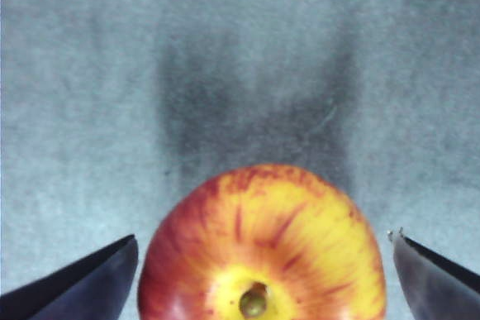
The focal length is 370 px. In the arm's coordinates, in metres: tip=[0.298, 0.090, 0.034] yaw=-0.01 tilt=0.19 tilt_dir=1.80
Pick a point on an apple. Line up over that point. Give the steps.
Apple: at (263, 265)
Where the gripper would land: (270, 244)
Gap right in the picture ~ 0.000 m
Gap up in the picture ~ 0.009 m (as if seen from straight overhead; perspective puts the point's pixel below the landing spot)
Picture right, in the arm's axes = (cos(yaw), sin(yaw)) = (cos(-0.01), sin(-0.01)) = (1.000, -0.010)
Picture up, in the arm's axes = (-sin(yaw), cos(yaw)) = (0.010, 1.000)
Move = gap right * picture right + gap up * picture up = 0.000 * (1.000, -0.010) + 0.009 * (0.010, 1.000) = (0.000, 0.009) m
Goal = tip + move = (0.298, 0.090) + (0.000, 0.009) = (0.298, 0.099) m
Distance to move = sqrt(0.000**2 + 0.009**2) = 0.009 m
Already lined up (within 0.02 m)? 0.009 < 0.02, so yes
